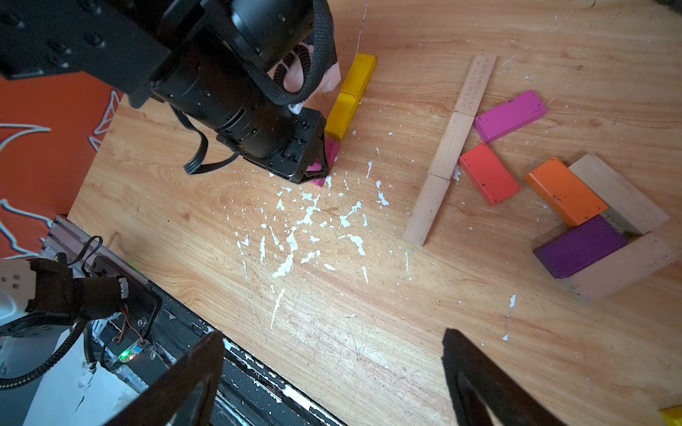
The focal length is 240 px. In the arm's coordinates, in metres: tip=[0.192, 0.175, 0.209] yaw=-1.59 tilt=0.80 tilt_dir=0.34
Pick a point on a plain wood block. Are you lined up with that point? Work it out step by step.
Plain wood block: pixel (593, 280)
Spot straight below the gripper: (394, 302)
Gap right in the image ≈ 0.175 m
Gap up in the image ≈ 0.024 m
Image right, in the arm's axes = (cos(yaw), sin(yaw)) = (cos(-1.59), sin(-1.59)) = (-0.019, -1.000)
Image up, in the arm's axes = (-sin(yaw), cos(yaw)) = (1.000, -0.019)
Move = gap right * image right + gap up * image up = 0.175 * (-0.019, -1.000) + 0.024 * (1.000, -0.019) = (0.021, -0.175) m
Goal = tip + move = (0.192, 0.175) + (0.021, -0.175) = (0.213, 0.000) m
Length of the move = sqrt(0.021^2 + (-0.175)^2) = 0.176 m
Lined up (within 0.02 m)? 0.176 >= 0.02, so no
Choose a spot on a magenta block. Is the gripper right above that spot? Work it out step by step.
Magenta block: pixel (505, 119)
Spot straight below the gripper: (394, 302)
Gap right in the image ≈ 0.133 m
Gap up in the image ≈ 0.184 m
Image right, in the arm's axes = (cos(yaw), sin(yaw)) = (cos(-1.59), sin(-1.59)) = (-0.019, -1.000)
Image up, in the arm's axes = (-sin(yaw), cos(yaw)) = (1.000, -0.019)
Move = gap right * image right + gap up * image up = 0.133 * (-0.019, -1.000) + 0.184 * (1.000, -0.019) = (0.181, -0.136) m
Goal = tip + move = (0.192, 0.175) + (0.181, -0.136) = (0.373, 0.039) m
Length of the move = sqrt(0.181^2 + (-0.136)^2) = 0.226 m
Lined up (within 0.02 m)? 0.226 >= 0.02, so no
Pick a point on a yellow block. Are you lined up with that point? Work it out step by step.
Yellow block: pixel (344, 107)
Spot straight below the gripper: (394, 302)
Gap right in the image ≈ -0.052 m
Gap up in the image ≈ 0.242 m
Image right, in the arm's axes = (cos(yaw), sin(yaw)) = (cos(-1.59), sin(-1.59)) = (-0.019, -1.000)
Image up, in the arm's axes = (-sin(yaw), cos(yaw)) = (1.000, -0.019)
Move = gap right * image right + gap up * image up = -0.052 * (-0.019, -1.000) + 0.242 * (1.000, -0.019) = (0.243, 0.047) m
Goal = tip + move = (0.192, 0.175) + (0.243, 0.047) = (0.435, 0.222) m
Length of the move = sqrt(0.243^2 + 0.047^2) = 0.248 m
Lined up (within 0.02 m)? 0.248 >= 0.02, so no
